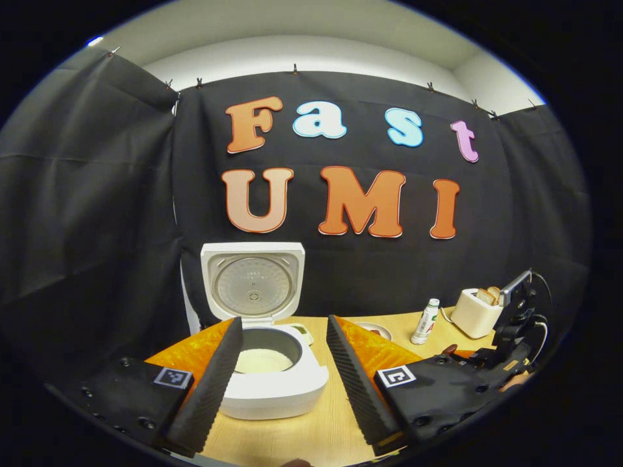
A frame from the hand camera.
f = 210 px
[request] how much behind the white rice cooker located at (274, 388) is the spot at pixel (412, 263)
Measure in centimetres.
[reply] 60.4 centimeters
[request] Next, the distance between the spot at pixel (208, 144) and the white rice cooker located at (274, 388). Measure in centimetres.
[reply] 109.0 centimeters
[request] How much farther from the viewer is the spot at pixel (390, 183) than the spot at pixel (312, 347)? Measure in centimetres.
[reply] 22.6 centimeters
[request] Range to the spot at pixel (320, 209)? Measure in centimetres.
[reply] 83.2 centimeters
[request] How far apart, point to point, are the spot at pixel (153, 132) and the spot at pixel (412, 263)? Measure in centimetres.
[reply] 137.9 centimeters
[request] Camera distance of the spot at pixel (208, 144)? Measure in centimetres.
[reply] 84.5 centimeters
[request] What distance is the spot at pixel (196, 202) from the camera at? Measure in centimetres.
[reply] 88.1 centimeters
